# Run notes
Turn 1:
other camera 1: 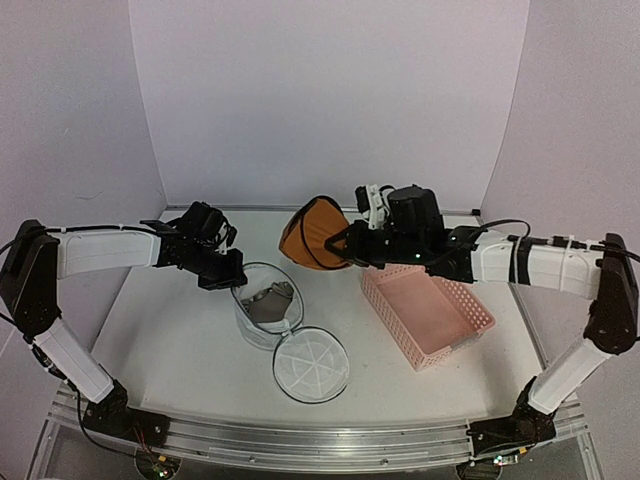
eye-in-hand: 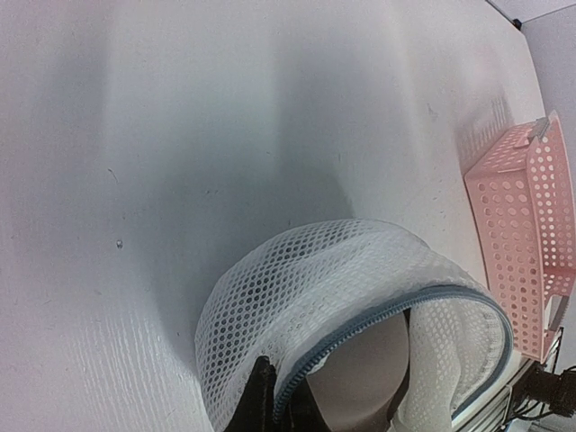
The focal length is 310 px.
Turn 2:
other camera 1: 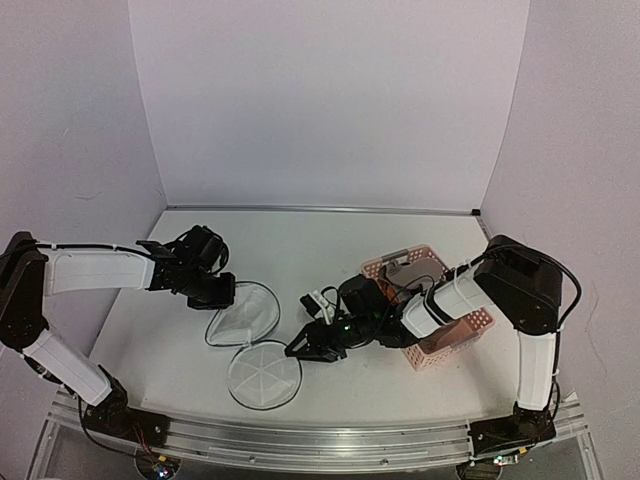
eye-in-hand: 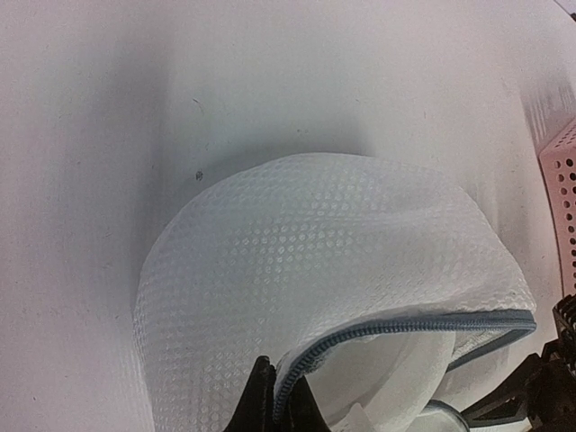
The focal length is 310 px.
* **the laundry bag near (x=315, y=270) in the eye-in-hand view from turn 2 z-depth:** 152 millimeters.
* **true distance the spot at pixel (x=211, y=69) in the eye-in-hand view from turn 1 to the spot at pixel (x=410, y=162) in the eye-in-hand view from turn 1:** 185 millimeters.
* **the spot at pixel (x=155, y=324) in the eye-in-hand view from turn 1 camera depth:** 167 millimeters.
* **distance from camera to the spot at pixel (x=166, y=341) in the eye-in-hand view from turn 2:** 144 millimeters.
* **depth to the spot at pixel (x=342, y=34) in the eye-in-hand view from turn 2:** 186 millimeters.
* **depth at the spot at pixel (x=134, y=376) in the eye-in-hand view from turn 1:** 159 millimeters.
